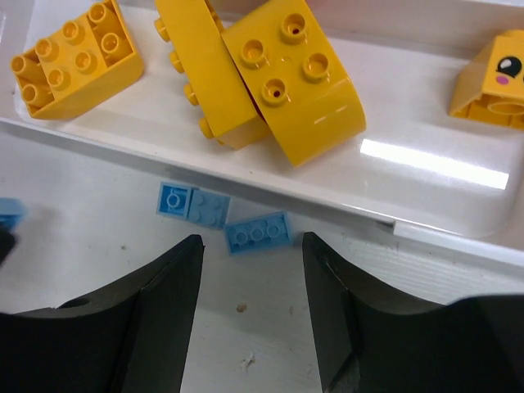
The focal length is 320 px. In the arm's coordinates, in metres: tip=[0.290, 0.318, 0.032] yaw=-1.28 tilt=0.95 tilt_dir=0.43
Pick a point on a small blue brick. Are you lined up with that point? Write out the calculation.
Small blue brick: at (266, 232)
Going straight down, the gripper lands at: (254, 240)
Gap right in the image ~ 0.006 m
Gap up in the image ~ 0.003 m
Image right, in the arm's axes = (cos(yaw), sin(yaw)) = (cos(-1.28), sin(-1.28)) = (0.287, -0.958)
Image up, in the arm's axes = (-sin(yaw), cos(yaw)) = (0.958, 0.287)
Move = gap right * image right + gap up * image up = 0.006 * (0.287, -0.958) + 0.003 * (0.958, 0.287) = (0.005, -0.005) m
Goal = tip + move = (0.290, 0.318) + (0.005, -0.005) = (0.295, 0.313) m
Length of the move = sqrt(0.005**2 + (-0.005)**2) = 0.007 m
Lined up (within 0.02 m)? 0.007 < 0.02, so yes
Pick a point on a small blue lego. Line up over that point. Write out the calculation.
Small blue lego: at (175, 196)
Going straight down, the gripper lands at: (254, 240)
Gap right in the image ~ -0.037 m
Gap up in the image ~ 0.022 m
Image right, in the arm's axes = (cos(yaw), sin(yaw)) = (cos(-1.28), sin(-1.28)) = (0.287, -0.958)
Image up, in the arm's axes = (-sin(yaw), cos(yaw)) = (0.958, 0.287)
Move = gap right * image right + gap up * image up = -0.037 * (0.287, -0.958) + 0.022 * (0.958, 0.287) = (0.010, 0.042) m
Goal = tip + move = (0.290, 0.318) + (0.010, 0.042) = (0.300, 0.360) m
Length of the move = sqrt(0.010**2 + 0.042**2) = 0.043 m
Lined up before the move (within 0.02 m)? 0.043 >= 0.02, so no
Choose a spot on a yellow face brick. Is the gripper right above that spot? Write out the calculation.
Yellow face brick: at (297, 81)
Going straight down, the gripper lands at: (254, 240)
Gap right in the image ~ 0.025 m
Gap up in the image ~ 0.057 m
Image right, in the arm's axes = (cos(yaw), sin(yaw)) = (cos(-1.28), sin(-1.28)) = (0.287, -0.958)
Image up, in the arm's axes = (-sin(yaw), cos(yaw)) = (0.958, 0.287)
Move = gap right * image right + gap up * image up = 0.025 * (0.287, -0.958) + 0.057 * (0.958, 0.287) = (0.062, -0.008) m
Goal = tip + move = (0.290, 0.318) + (0.062, -0.008) = (0.352, 0.310) m
Length of the move = sqrt(0.062**2 + (-0.008)**2) = 0.063 m
Lined up (within 0.02 m)? 0.063 >= 0.02, so no
